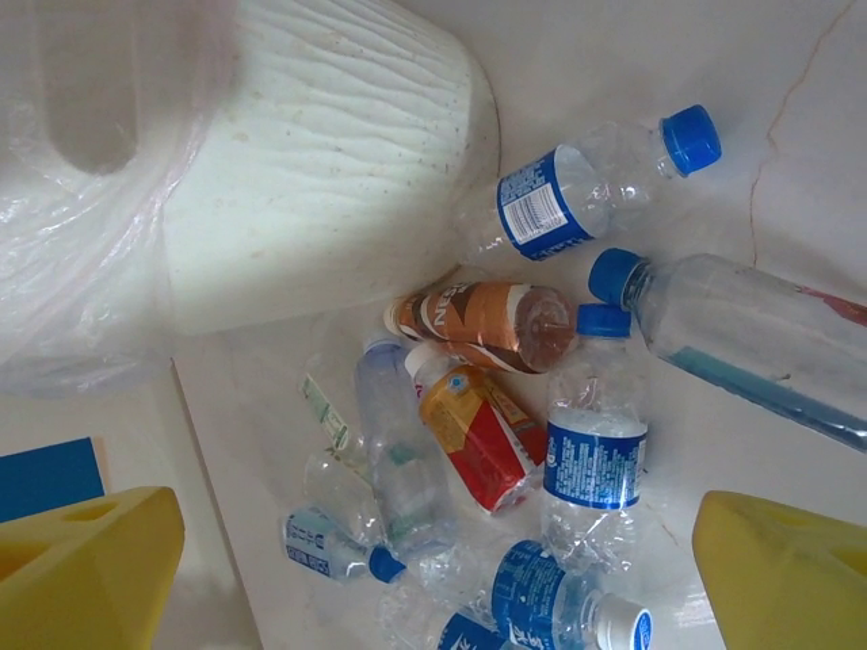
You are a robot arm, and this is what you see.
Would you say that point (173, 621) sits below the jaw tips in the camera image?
Yes.
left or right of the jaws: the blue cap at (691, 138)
Easy: right.
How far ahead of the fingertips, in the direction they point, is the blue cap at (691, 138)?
I'd say 0.196m.
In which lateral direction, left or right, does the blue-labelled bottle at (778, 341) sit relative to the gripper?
Right, that's it.
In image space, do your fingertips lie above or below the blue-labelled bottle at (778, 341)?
The fingertips appear below the blue-labelled bottle at (778, 341) in the picture.
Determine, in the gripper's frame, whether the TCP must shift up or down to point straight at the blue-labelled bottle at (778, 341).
Go down.
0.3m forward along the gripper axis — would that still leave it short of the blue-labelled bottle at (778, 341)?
No.
